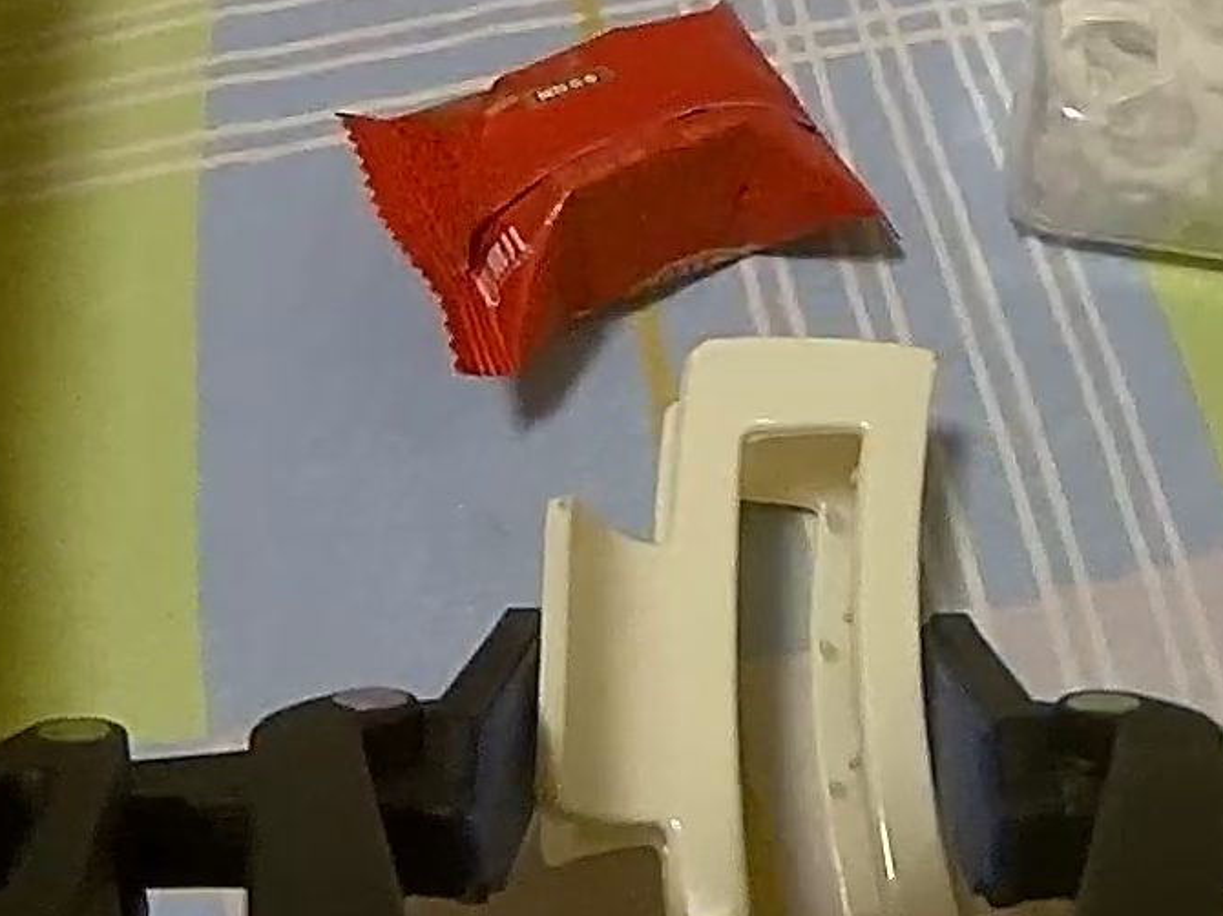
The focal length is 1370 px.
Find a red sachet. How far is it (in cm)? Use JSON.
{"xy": [632, 157], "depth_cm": 18.6}
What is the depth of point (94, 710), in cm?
17.3
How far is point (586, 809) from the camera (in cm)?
13.0
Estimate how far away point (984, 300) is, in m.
0.203
